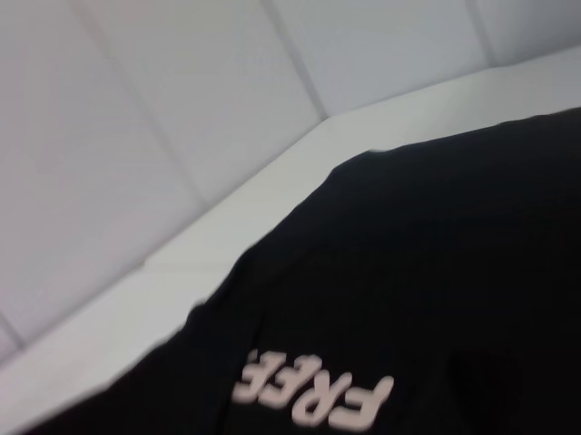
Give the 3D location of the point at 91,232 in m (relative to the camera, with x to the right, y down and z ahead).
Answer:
(-0.330, 0.023, 0.892)

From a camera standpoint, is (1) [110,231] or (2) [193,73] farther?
(2) [193,73]

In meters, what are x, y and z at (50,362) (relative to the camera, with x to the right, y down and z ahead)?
(-0.312, 0.184, 0.706)

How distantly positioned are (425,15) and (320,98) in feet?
1.072

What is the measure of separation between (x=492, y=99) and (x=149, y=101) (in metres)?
0.576

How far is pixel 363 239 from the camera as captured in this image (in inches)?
23.91

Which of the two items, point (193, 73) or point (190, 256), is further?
point (193, 73)

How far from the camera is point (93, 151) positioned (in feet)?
2.961

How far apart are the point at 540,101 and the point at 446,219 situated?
0.978 ft

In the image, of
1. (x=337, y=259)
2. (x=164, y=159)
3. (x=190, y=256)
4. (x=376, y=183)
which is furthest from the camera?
(x=164, y=159)

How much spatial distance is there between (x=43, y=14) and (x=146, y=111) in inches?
8.44

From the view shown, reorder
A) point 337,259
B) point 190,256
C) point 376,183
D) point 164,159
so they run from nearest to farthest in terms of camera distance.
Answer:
point 337,259 < point 376,183 < point 190,256 < point 164,159

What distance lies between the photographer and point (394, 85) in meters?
1.138

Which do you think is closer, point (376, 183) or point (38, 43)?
point (376, 183)

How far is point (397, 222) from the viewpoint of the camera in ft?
1.999

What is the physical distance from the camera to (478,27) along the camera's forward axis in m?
0.968

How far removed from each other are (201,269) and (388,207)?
0.918ft

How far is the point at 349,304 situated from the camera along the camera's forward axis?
498 mm

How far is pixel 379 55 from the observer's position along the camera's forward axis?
3.656 feet

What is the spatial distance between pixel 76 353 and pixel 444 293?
0.476 metres

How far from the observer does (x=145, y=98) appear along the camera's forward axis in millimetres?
973

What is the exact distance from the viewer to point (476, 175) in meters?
0.628

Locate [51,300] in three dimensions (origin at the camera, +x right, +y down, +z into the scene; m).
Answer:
(-0.373, 0.125, 0.846)
